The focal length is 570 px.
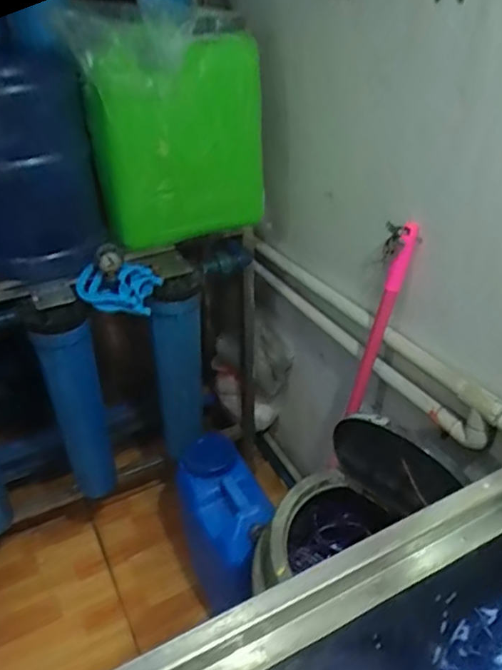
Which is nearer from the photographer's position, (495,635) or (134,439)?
(495,635)

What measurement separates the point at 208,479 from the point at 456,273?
28.22 inches

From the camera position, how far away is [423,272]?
1045 millimetres

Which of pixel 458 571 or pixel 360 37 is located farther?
pixel 360 37

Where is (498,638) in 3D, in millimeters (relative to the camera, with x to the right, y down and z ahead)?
(230, 282, 534)

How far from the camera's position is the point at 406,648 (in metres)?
0.692

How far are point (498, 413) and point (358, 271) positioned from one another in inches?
25.36

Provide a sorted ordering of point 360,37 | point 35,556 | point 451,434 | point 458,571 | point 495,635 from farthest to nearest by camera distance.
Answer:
point 35,556, point 360,37, point 451,434, point 458,571, point 495,635

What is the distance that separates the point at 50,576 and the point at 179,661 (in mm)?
1301

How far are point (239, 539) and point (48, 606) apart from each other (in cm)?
63.5

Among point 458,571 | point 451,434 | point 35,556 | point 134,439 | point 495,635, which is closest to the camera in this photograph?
point 495,635

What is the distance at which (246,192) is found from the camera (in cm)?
129.7

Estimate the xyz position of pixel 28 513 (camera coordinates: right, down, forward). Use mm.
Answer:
(-616, 493, 1584)

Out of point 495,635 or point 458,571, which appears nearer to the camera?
point 495,635

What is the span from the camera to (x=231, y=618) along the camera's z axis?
20.99 inches

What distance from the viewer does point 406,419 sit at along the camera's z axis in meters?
1.180

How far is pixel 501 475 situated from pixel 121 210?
2.904 ft

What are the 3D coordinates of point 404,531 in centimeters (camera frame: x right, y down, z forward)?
(16.3, 20.8, 60.9)

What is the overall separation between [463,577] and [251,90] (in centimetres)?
99.0

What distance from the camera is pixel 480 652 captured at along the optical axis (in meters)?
0.531

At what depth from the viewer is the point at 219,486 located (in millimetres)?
1284

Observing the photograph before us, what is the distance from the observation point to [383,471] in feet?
3.366

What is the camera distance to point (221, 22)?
3.892 feet
